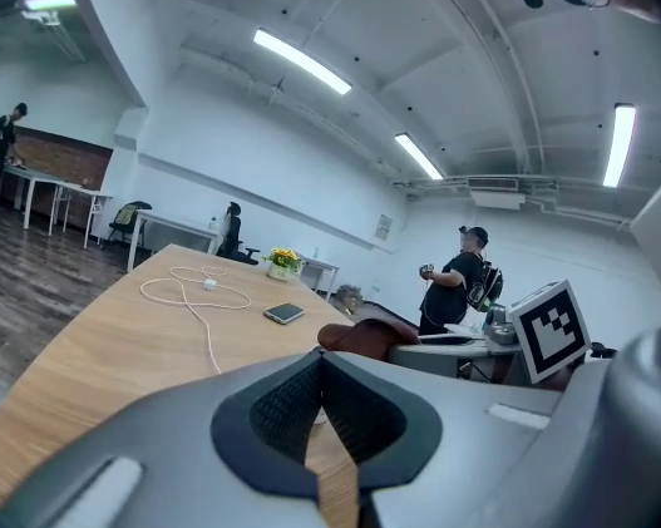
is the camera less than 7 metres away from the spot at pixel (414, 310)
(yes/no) Yes
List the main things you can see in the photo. Table, cable, phone, potted flowers, people, chairs, desks, ceiling lights, gripper
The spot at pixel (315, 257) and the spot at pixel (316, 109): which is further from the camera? spot at pixel (315, 257)
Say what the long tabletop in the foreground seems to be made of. It seems to be made of light-coloured wood or a wood-look laminate.
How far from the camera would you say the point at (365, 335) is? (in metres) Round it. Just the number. 0.2
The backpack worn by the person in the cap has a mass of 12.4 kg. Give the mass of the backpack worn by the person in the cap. The backpack has a mass of 12.4 kg.
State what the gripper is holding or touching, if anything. The gripper doesn't appear to be holding anything.
